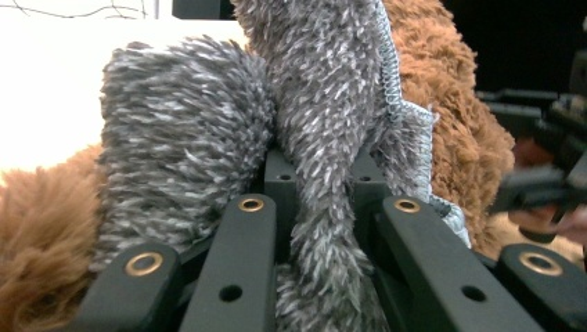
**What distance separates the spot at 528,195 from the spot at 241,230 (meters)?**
Estimated: 0.192 meters.

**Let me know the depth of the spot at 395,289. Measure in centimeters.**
That's 6.8 centimeters.

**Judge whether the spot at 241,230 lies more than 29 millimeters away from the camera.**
Yes

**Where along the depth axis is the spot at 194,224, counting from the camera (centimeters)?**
About 8.5 centimeters.

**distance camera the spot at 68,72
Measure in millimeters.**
About 286 millimeters.

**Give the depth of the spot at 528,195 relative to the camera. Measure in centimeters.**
The depth is 18.0 centimeters.

